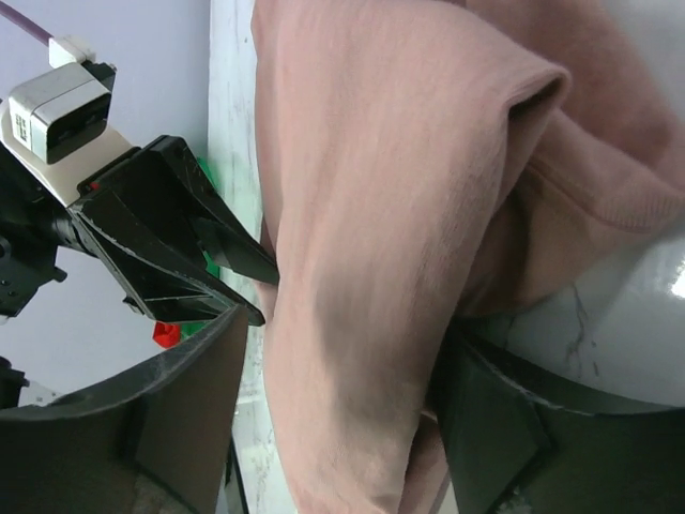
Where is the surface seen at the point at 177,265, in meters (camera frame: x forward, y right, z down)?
(0.248, -0.097, 0.004)

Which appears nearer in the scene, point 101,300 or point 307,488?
point 307,488

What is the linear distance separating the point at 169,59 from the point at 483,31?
0.734m

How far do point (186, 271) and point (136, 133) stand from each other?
1.957ft

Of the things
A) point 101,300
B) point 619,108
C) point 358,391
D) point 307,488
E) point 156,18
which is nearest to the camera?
point 619,108

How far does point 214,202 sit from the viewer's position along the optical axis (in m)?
0.280

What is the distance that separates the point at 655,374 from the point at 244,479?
1.839ft

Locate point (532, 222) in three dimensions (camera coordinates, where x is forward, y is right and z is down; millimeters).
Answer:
(104, 48, -9)

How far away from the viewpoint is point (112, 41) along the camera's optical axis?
65.2cm

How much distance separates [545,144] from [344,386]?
9.2cm

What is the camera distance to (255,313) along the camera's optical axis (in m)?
0.251

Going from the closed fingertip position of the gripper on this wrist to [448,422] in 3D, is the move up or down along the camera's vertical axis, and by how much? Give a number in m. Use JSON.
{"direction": "down", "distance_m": 0.025}

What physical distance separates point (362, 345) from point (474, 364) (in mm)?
41

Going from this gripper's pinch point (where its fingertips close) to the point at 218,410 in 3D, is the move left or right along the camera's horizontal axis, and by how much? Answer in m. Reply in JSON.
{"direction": "left", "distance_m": 0.031}

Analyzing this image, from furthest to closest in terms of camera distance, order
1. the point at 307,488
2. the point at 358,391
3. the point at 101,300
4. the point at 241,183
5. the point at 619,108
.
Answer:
the point at 101,300 → the point at 241,183 → the point at 307,488 → the point at 358,391 → the point at 619,108

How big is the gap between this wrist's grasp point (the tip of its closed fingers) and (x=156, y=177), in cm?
18.1

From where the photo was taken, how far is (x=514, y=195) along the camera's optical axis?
0.107m

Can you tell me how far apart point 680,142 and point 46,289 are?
3.198 ft

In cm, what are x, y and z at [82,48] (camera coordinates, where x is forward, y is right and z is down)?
(21.9, -13.7, -11.1)

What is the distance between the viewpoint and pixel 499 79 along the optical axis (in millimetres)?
83

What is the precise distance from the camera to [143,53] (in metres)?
0.676

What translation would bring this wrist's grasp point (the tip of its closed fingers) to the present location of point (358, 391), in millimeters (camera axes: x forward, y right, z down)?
(-19, 7, 21)

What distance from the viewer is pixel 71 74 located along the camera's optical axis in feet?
0.696

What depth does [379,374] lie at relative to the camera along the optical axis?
0.393 ft

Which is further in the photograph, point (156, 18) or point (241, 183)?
point (156, 18)

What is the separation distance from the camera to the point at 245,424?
0.510 m

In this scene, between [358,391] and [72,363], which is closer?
[358,391]
